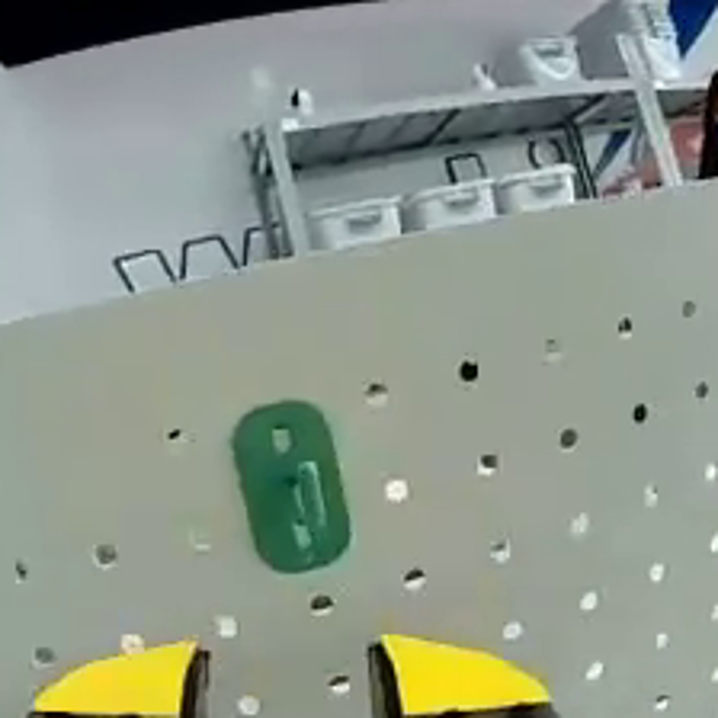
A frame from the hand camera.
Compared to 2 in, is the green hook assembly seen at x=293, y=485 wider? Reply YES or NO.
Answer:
NO
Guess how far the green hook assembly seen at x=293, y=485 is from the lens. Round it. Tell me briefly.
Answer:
The camera is 7 in from the green hook assembly seen at x=293, y=485.
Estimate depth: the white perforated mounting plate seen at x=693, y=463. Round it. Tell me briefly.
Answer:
Estimated at 7 in.
